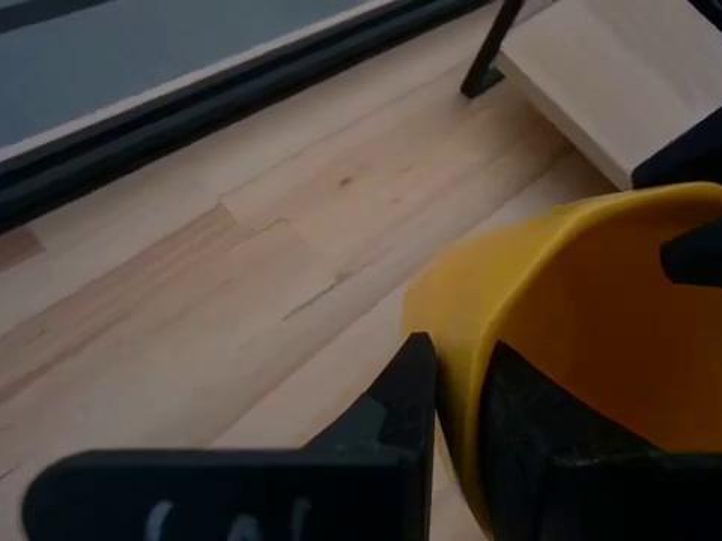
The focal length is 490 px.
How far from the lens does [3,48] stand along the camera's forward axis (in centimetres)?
114.7

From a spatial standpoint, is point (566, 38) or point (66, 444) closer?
point (66, 444)

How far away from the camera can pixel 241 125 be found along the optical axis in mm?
286

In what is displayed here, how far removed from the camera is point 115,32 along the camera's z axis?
123.5cm

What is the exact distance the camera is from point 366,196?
285 millimetres

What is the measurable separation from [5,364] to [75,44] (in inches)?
48.68

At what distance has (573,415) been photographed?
6.5 centimetres

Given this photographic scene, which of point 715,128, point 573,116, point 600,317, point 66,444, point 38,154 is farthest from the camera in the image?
point 573,116

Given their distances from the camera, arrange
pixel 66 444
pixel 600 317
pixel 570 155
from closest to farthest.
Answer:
pixel 600 317, pixel 66 444, pixel 570 155

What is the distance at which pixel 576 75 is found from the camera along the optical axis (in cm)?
30.0

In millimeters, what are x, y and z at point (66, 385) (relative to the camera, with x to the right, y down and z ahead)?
(-124, 49, 218)

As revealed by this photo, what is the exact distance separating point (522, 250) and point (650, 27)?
36.5 cm

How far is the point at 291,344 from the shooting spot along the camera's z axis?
0.797ft

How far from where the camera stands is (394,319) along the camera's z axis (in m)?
0.26

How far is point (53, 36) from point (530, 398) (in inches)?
56.74

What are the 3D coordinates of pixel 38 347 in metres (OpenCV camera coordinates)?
(-0.137, 0.033, 0.222)

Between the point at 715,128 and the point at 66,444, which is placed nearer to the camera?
the point at 715,128

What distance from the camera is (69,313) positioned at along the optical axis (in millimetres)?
230

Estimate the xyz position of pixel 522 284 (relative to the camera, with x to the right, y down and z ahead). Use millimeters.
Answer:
(26, 2, 77)

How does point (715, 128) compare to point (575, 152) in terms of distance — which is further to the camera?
point (575, 152)

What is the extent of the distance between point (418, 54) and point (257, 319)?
218 mm

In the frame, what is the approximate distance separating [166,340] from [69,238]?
67 mm

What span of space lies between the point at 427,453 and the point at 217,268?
0.20 meters
